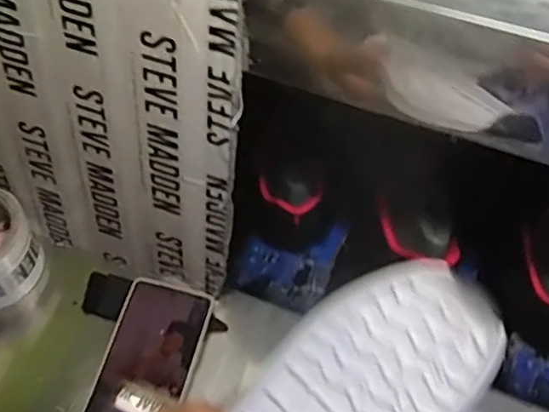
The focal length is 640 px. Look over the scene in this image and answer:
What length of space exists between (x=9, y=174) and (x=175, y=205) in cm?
17.3

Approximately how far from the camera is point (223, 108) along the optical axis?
43.0cm

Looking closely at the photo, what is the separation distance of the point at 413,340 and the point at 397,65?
0.922ft

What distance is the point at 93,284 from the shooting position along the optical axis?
60.8 centimetres

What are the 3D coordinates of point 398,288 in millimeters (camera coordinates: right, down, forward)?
(77, 52, 406)

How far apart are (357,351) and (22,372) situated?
672mm

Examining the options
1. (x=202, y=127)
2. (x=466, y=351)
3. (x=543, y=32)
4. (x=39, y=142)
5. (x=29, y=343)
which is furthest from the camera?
(x=29, y=343)

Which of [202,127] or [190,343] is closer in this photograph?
[202,127]

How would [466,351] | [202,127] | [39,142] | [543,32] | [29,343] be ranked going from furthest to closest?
1. [29,343]
2. [39,142]
3. [202,127]
4. [466,351]
5. [543,32]

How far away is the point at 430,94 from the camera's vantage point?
558mm

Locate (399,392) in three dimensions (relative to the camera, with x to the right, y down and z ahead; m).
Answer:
(0.076, 0.114, 0.402)

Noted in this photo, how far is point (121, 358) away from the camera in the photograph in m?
0.559

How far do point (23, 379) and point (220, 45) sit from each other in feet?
2.333

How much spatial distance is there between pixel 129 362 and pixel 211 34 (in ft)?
1.006

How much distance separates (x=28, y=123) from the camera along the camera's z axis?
51.9cm

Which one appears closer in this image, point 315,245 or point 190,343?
point 190,343

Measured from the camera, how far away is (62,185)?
57.2cm

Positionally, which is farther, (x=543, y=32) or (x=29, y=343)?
(x=29, y=343)

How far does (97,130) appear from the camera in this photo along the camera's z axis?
494 mm

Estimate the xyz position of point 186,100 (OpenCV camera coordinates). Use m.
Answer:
(-0.061, -0.073, 0.436)

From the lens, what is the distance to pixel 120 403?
0.542 meters

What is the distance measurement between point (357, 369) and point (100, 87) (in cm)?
26.8

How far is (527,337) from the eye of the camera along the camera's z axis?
0.637m
